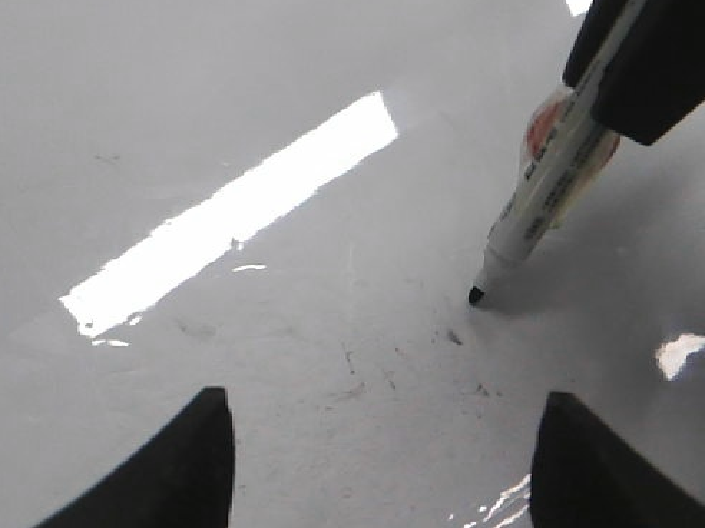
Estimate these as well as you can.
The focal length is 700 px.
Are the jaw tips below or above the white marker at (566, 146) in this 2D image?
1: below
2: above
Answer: 1
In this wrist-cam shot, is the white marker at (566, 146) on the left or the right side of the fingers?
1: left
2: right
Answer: 2
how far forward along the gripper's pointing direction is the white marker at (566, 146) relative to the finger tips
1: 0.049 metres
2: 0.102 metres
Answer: 2
